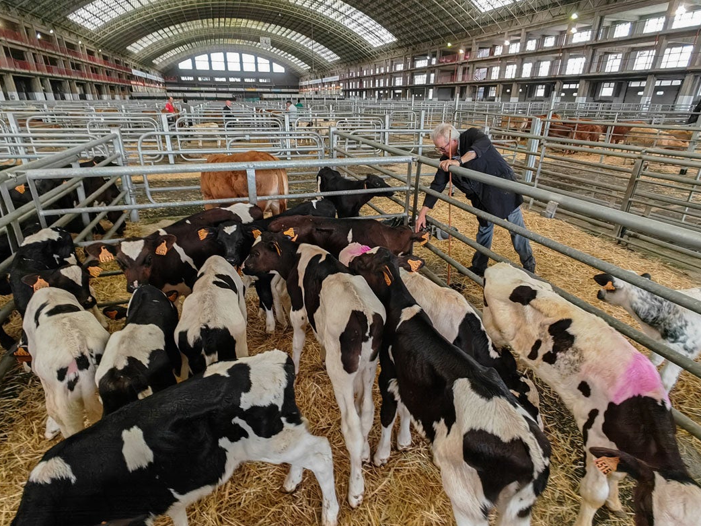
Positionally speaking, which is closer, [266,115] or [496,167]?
[496,167]

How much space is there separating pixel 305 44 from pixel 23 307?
280 ft

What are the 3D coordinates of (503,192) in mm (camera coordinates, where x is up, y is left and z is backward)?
(820, -1729, -4090)

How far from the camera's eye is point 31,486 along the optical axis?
1.58 meters

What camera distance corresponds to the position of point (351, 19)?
5316 cm

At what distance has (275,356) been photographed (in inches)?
82.9

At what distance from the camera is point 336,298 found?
2.40 metres

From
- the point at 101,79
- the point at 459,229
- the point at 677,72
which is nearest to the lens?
the point at 459,229

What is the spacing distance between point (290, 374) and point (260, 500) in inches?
31.8

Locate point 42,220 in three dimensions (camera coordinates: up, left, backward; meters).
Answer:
(0.42, 2.94, -3.50)

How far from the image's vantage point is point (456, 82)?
41.3 m

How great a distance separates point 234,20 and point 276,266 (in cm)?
8421

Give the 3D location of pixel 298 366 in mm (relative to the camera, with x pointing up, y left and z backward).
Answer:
(-864, 442, -3222)

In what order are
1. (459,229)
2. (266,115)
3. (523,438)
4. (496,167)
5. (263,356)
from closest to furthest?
(523,438), (263,356), (496,167), (459,229), (266,115)

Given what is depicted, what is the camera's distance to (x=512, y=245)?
5.64 m

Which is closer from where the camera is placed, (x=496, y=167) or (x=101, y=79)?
(x=496, y=167)

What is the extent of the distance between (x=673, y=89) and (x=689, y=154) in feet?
98.7

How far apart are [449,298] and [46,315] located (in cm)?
267

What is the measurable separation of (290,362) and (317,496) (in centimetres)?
84

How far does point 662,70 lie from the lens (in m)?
23.8

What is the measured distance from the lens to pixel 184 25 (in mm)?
64958

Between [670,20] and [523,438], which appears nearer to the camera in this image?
[523,438]

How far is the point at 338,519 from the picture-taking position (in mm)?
2148
